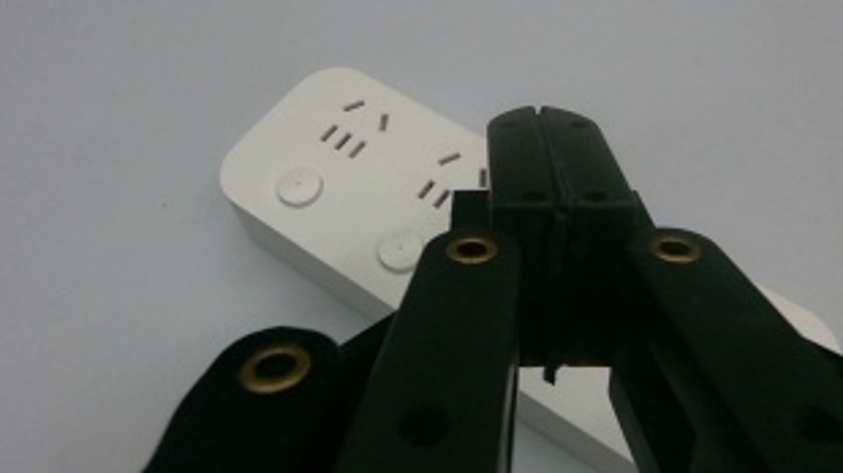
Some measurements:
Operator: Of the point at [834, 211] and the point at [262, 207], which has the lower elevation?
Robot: the point at [834, 211]
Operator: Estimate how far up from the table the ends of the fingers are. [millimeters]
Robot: around 111 millimetres
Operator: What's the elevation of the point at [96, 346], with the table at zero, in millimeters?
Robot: around 0 millimetres
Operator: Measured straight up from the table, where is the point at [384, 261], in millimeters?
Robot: around 33 millimetres
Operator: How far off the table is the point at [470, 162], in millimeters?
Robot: around 31 millimetres
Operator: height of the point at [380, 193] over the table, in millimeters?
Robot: around 32 millimetres
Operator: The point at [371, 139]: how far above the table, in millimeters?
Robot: around 32 millimetres
